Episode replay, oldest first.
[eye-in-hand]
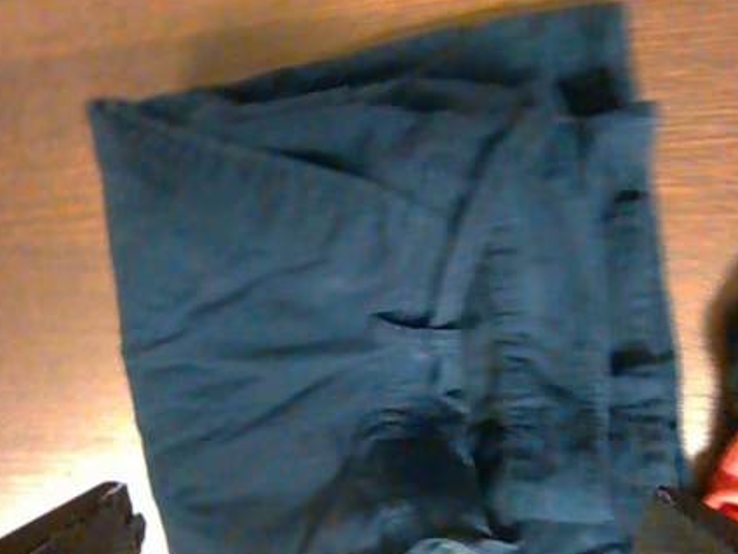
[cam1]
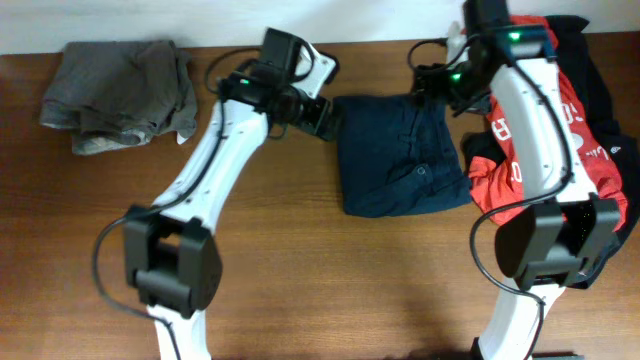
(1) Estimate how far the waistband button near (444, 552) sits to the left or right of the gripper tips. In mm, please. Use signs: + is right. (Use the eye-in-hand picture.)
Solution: 23
